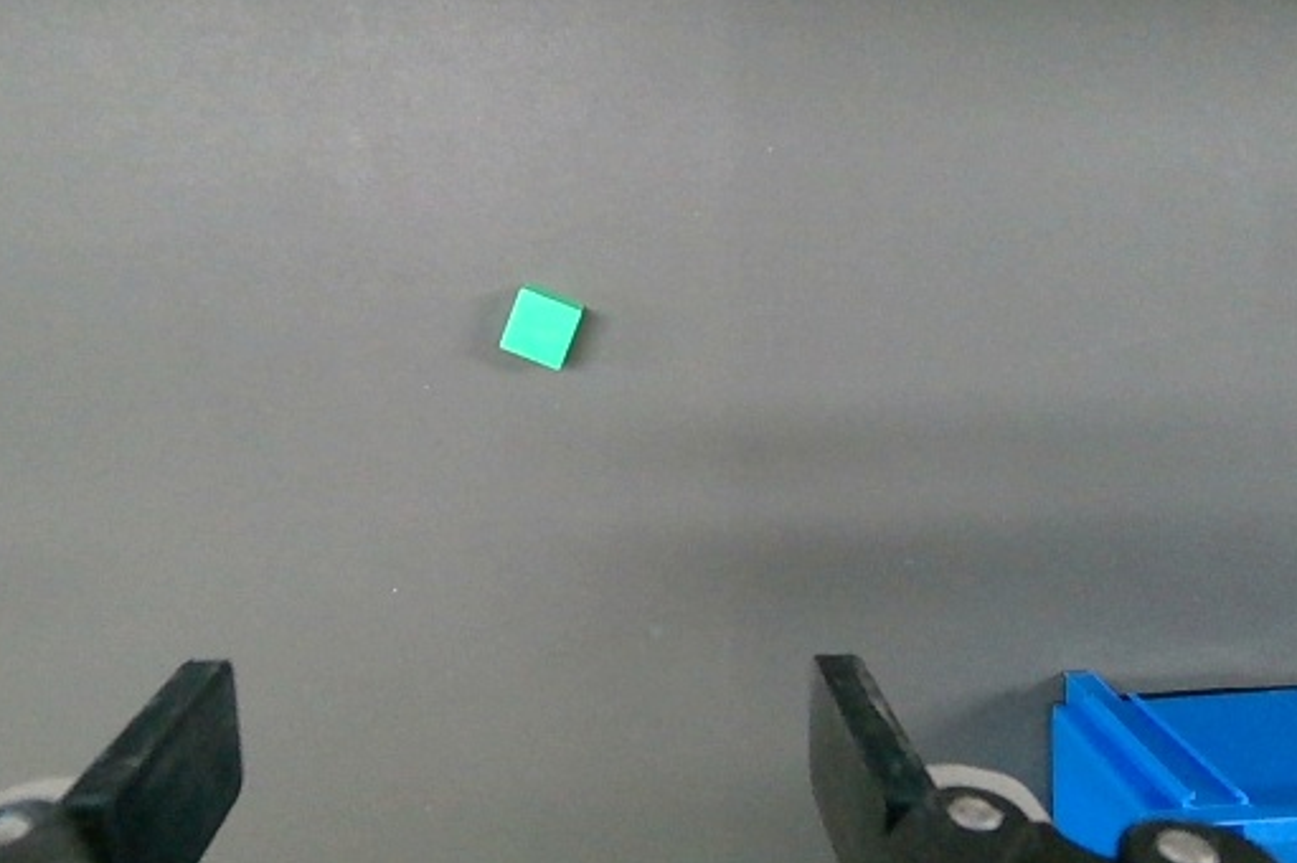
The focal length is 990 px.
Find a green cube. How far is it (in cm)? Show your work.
Location: (544, 321)
Edges: (528, 360), (553, 296)
Apparent size = √((553 − 528)² + (360 − 296)²) = 69 px
Actual size ≈ 3.8 cm
Distance from the camera = focal length × actual size / apparent size = 990 × 3.8 / 69 = 54.5 cm
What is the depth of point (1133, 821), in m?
0.50
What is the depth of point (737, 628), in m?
0.59
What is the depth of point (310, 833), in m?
0.61
